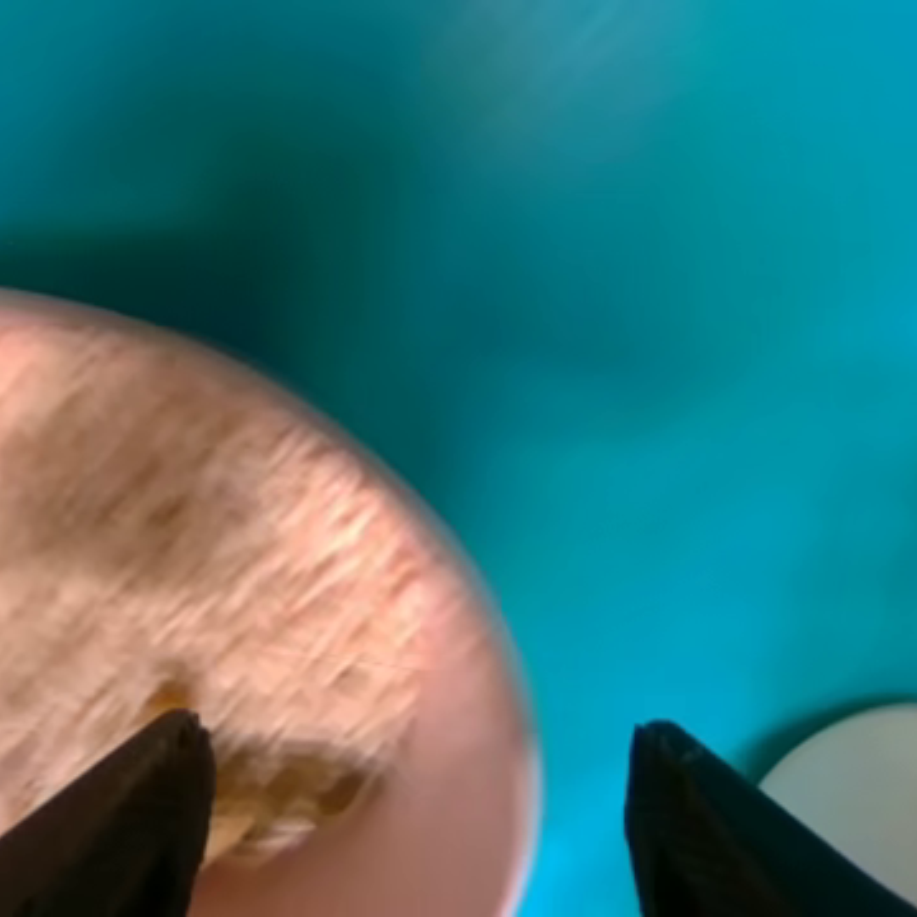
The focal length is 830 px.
> whats the distance to the teal tray near (701, 306) from the gripper fingers
I need it in m. Tell me briefly.
My estimate: 0.079 metres.
> For the gripper to line up with the food scraps near (67, 546), what vertical move in the gripper frame is needed in m? Answer in a sentence.
I'd say 0.013 metres up.
> Am I, at my fingertips, closer than 0.014 metres to the bowl near (485, 673)?
no
> How much lateral travel brings the tool tip in line with the food scraps near (67, 546) in m? Tell me briefly.
Probably 0.047 metres to the left.
> Moving forward 0.014 metres along where it's aimed, does the hand stay short of the food scraps near (67, 546)?
yes
